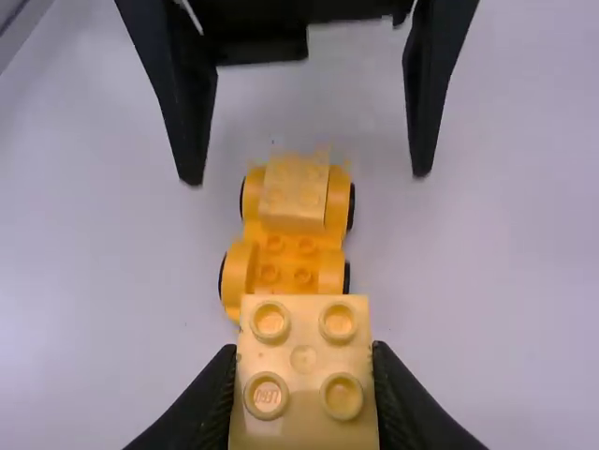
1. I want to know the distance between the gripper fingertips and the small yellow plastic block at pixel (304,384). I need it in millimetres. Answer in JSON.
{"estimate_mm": 13}
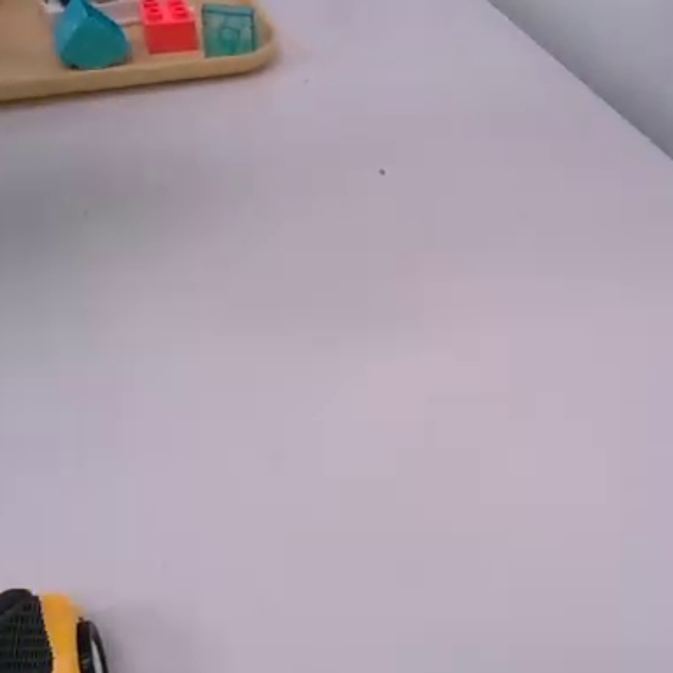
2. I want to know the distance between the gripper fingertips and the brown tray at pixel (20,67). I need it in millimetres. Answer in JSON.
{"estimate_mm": 442}
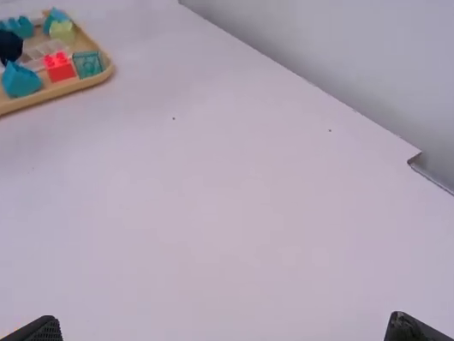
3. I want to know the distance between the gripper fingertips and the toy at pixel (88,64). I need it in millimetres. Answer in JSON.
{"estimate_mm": 434}
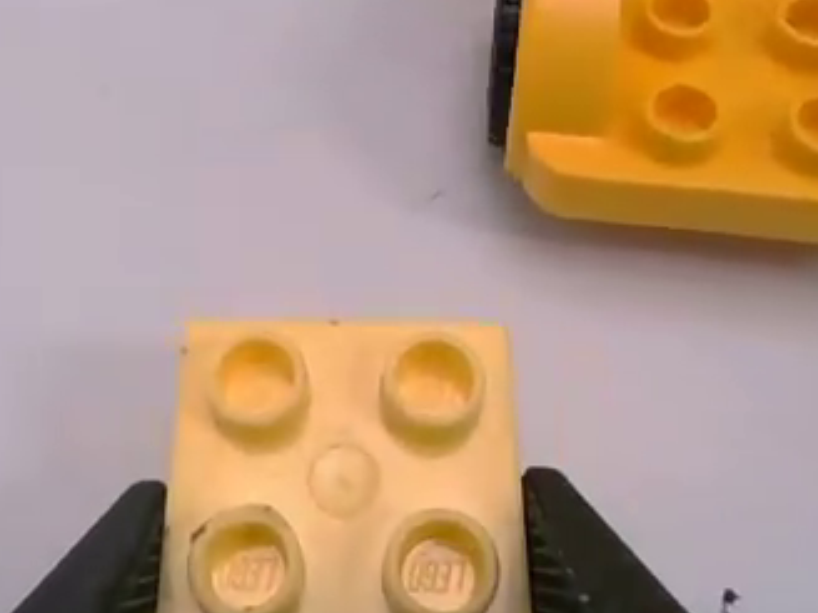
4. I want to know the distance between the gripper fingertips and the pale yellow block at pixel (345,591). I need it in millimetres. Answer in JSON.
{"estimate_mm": 13}
